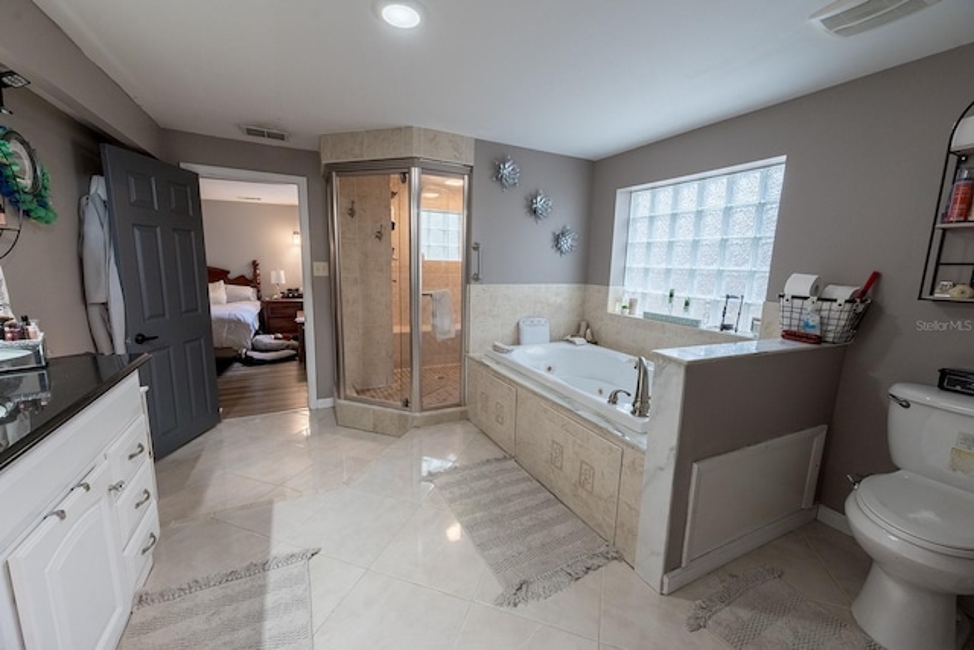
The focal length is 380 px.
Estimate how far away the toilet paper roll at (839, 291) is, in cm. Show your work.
Endpoints: (820, 296), (859, 288)
Physical size ≈ 19.5 cm
Size in the image = √((859 - 820)² + (296 - 288)²) = 40 px
Depth = focal length × physical size / size in the image = 380 × 19.5 / 40 = 185.2 cm
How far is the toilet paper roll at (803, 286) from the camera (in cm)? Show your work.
Endpoints: (784, 285), (819, 284)
Physical size ≈ 17.9 cm
Size in the image = √((819 - 784)² + (285 - 284)²) = 35 px
Depth = focal length × physical size / size in the image = 380 × 17.9 / 35 = 194.3 cm
